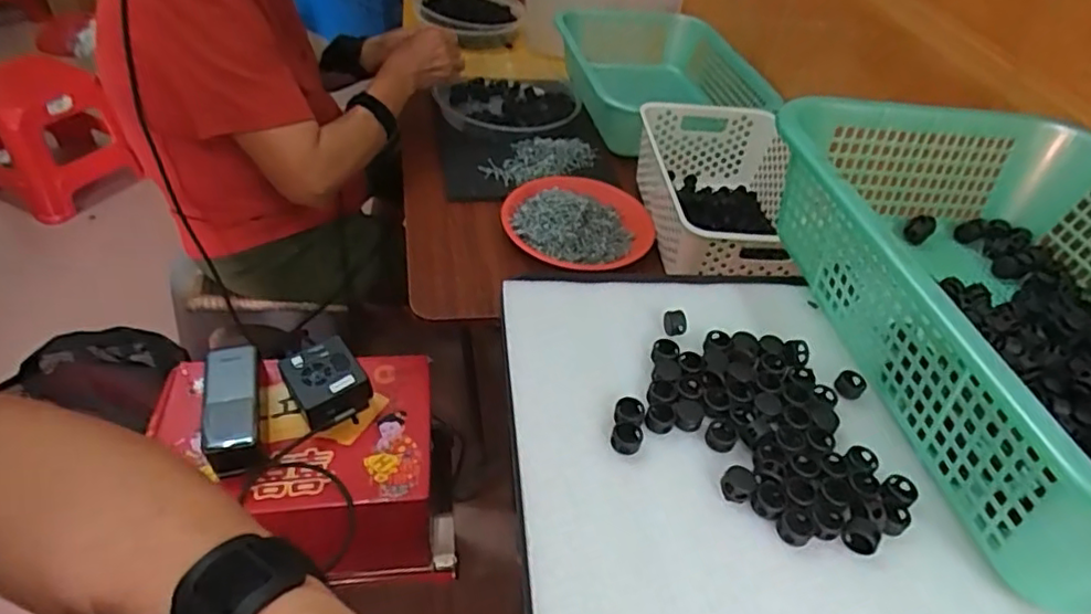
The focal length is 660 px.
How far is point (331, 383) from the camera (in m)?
0.694
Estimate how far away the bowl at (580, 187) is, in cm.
85.5
